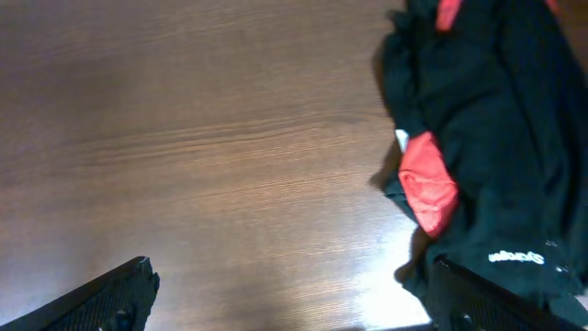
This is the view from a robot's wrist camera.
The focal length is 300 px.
Query: Jaw opening for the red cloth located at [429, 187]? Answer in a sentence.
Result: The real width of the red cloth located at [429, 187] is roughly 65 mm.
Query: How far does the red cloth located at [429, 187] extend at its longest? Answer in a sentence.
Result: Tip to tip, the red cloth located at [429, 187] measures about 127 mm.
Query: How far back from the lens is the red cloth located at [429, 187]? Answer in a sentence.
Result: From the lens, the red cloth located at [429, 187] is about 413 mm away.
Query: Can you tell how far the navy garment located at [484, 84] is from the camera? Answer in a sentence.
Result: From the viewpoint of this photo, the navy garment located at [484, 84] is 402 mm away.
Query: Based on this photo, what's the distance between the navy garment located at [484, 84] and the red cloth located at [429, 187]? Answer in a sentence.
Result: A string stretched from the navy garment located at [484, 84] to the red cloth located at [429, 187] would measure 158 mm.
